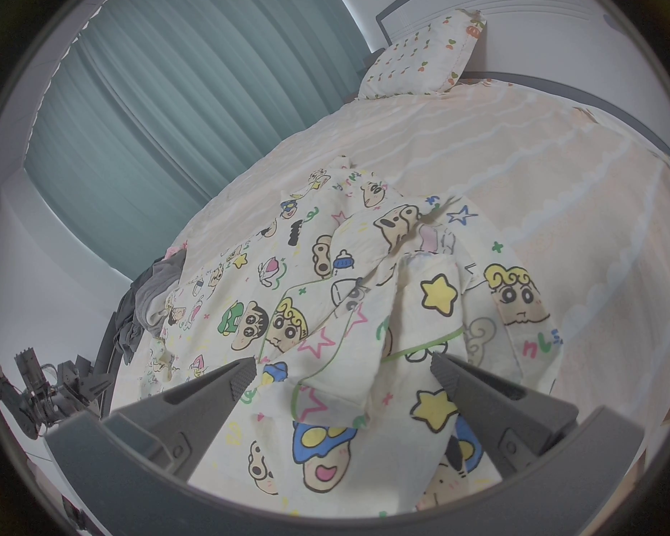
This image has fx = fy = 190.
Q1. Point (260,156) is how far from point (468,184) in cm? Roughly is fine. Write numbers in words.
A1. One hundred fifty-two centimetres

Q2. How do point (497,187) and point (468,184) compare, which is closer to the camera?
A2. Point (497,187)

Q3. Find the distance between point (263,149) and the camera. Use cm. Roughly is fine. Write numbers in words.
A3. One hundred twenty-two centimetres

Q4. Which is closest to the camera between point (405,210) and point (399,166)?
A4. Point (405,210)

Q5. In terms of distance from the camera, does point (260,156) exceed point (417,144)?
A5. Yes

Q6. Can you estimate how far point (417,144) is from point (399,166) in cm? Roughly is fine. Write numbers in words.
A6. Six centimetres

